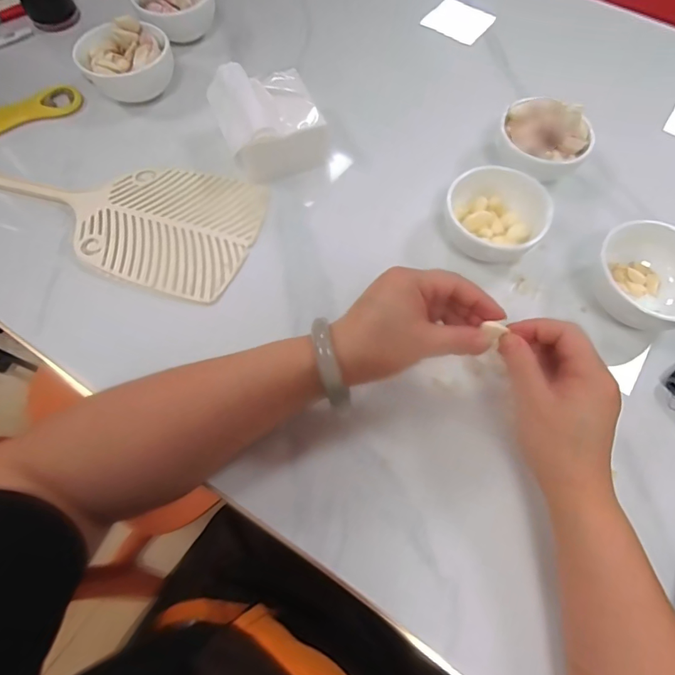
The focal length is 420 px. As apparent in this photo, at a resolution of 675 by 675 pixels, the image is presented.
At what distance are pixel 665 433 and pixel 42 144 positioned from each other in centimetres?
70.4

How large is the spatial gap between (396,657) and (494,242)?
1.371 feet

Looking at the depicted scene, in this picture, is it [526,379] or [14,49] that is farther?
[14,49]

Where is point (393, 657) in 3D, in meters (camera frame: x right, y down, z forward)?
(0.058, 0.319, 0.418)

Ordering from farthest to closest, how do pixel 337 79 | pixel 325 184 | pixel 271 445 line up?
pixel 337 79
pixel 325 184
pixel 271 445

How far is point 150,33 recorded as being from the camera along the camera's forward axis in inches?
18.81

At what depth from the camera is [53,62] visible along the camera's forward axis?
579 millimetres

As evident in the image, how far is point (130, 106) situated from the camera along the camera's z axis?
0.512 m

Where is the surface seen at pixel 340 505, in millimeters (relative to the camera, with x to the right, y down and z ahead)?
(4, 120, 299)

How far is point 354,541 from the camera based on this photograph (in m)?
0.290

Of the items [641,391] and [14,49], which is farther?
[14,49]

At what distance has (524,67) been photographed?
1.949ft

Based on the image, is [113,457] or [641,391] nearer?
[113,457]

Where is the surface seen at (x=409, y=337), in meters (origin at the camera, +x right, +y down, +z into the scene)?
(0.047, 0.000, 0.265)

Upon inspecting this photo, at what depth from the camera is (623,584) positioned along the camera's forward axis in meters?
0.221

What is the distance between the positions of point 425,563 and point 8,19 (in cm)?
81.8

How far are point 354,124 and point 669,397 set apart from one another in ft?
1.354

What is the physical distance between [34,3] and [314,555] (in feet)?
2.374

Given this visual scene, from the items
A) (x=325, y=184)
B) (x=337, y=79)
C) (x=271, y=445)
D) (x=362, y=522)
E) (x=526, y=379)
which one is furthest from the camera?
(x=337, y=79)

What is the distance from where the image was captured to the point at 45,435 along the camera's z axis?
0.273 meters

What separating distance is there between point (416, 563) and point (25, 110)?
622 millimetres

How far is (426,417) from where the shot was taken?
329 millimetres

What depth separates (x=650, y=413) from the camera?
0.324m
